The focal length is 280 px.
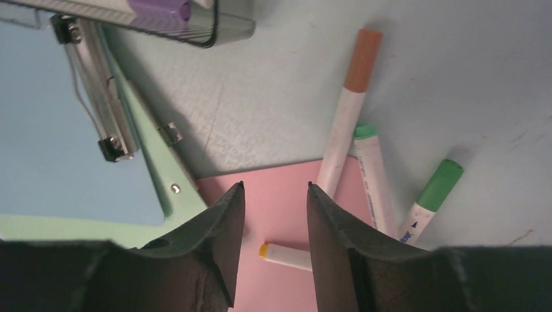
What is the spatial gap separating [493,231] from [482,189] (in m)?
0.033

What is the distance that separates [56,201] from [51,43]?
0.510 ft

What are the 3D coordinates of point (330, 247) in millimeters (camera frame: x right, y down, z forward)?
(15, 27, 82)

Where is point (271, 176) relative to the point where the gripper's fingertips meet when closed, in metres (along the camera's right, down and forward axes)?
(-0.003, -0.003, 0.046)

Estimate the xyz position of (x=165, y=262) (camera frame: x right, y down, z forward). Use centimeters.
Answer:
(-1.7, 1.6, 4.2)

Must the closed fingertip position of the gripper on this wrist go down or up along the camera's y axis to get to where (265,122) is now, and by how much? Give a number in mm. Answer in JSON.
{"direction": "up", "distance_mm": 38}

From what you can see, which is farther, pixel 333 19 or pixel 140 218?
pixel 140 218

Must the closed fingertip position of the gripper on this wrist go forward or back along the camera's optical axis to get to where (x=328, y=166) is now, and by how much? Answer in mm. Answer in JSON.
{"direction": "forward", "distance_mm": 21}

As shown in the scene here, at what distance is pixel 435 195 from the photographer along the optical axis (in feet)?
0.523

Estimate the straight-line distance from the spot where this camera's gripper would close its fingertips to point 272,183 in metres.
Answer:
0.048

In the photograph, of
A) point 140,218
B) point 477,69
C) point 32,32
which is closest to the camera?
point 477,69

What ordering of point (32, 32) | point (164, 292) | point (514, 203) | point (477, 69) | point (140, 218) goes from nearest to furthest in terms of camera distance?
point (164, 292) → point (477, 69) → point (514, 203) → point (32, 32) → point (140, 218)

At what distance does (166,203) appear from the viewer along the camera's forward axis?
8.64 inches

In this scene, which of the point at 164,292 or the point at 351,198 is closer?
the point at 164,292

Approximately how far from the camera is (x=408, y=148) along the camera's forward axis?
0.535ft

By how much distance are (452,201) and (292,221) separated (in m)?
0.105

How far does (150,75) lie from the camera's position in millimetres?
186

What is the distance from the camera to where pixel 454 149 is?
0.513ft

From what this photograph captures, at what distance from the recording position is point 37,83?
8.09 inches

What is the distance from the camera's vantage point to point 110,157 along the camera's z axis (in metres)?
0.201

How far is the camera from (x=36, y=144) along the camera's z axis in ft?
0.777

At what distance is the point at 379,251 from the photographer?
66 mm

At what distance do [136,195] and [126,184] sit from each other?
0.45 inches

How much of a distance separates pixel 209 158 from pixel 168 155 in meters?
0.028

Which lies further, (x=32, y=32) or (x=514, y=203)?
(x=32, y=32)

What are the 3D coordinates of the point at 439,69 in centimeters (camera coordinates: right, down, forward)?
(8.2, -4.4, 14.1)

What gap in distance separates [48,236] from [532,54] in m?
0.430
